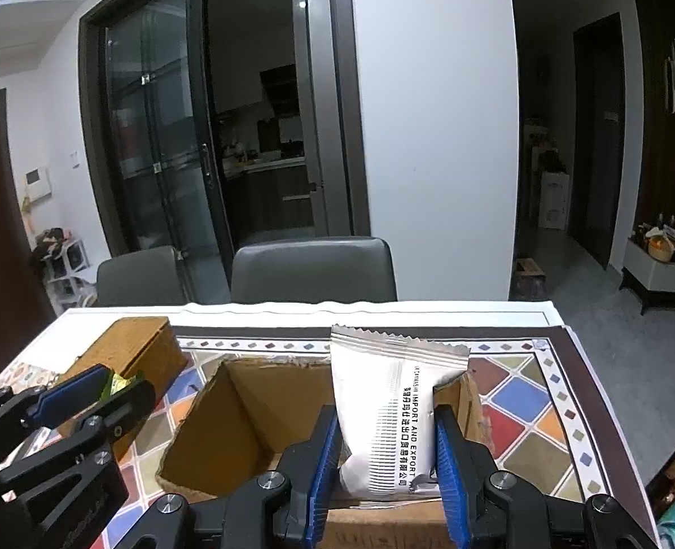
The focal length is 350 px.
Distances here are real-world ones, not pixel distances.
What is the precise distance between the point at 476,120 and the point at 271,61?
109.49 inches

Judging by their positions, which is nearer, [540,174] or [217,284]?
[217,284]

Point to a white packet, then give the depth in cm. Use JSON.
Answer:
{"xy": [389, 412], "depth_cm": 9.7}

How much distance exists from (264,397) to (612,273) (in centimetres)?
272.8

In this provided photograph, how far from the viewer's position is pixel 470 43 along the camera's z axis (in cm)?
100.4

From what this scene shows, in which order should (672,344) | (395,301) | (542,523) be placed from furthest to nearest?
(672,344), (395,301), (542,523)

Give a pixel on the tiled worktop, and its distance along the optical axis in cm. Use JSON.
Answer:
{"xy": [539, 418], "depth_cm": 35.6}

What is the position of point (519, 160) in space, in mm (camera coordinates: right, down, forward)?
(674, -461, 1157)

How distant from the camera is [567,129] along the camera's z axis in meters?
2.65

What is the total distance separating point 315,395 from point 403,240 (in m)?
1.16

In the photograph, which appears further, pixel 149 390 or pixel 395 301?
pixel 395 301

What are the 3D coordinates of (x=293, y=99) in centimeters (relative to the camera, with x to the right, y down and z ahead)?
(-50.8, -185.4, 335.4)

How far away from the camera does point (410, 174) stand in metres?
1.28

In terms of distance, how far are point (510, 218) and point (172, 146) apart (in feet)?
5.32

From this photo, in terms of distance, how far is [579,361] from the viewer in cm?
43.0

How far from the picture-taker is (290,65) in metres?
3.04

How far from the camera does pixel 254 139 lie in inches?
144.67

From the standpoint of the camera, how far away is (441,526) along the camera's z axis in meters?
0.14

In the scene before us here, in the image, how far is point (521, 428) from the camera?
348mm
